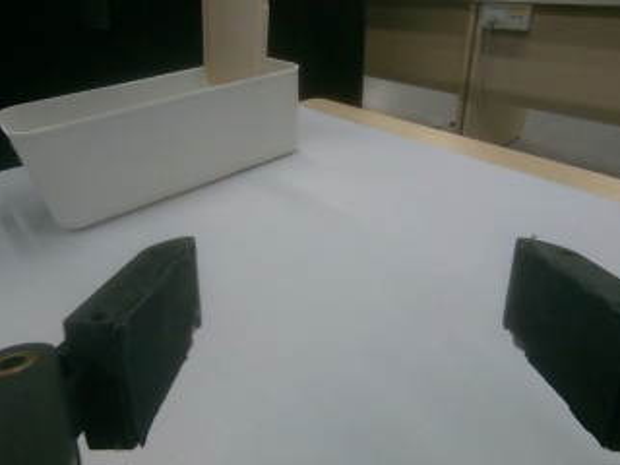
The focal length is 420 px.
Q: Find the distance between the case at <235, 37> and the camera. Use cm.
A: 44.7
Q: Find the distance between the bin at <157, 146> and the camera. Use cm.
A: 37.9
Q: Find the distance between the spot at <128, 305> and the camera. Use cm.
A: 6.7
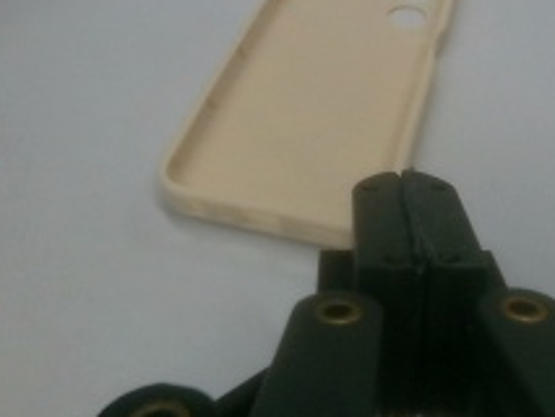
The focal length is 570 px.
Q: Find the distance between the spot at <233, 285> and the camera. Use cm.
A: 18.0
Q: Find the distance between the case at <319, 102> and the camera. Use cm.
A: 22.5
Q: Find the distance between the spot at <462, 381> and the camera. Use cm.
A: 7.4
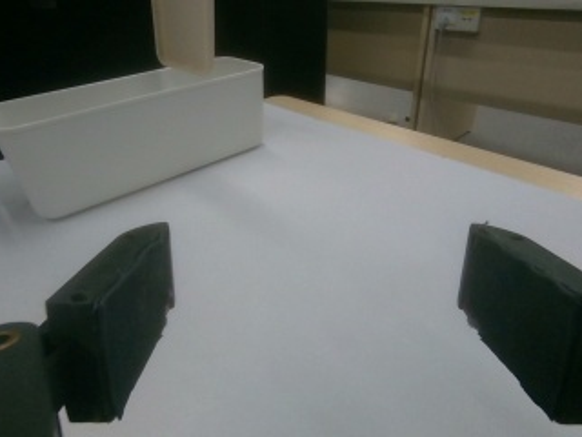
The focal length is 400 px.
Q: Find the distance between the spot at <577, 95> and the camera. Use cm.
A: 139.1
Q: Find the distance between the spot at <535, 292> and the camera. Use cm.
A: 7.6
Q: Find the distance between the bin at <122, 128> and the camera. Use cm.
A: 36.4
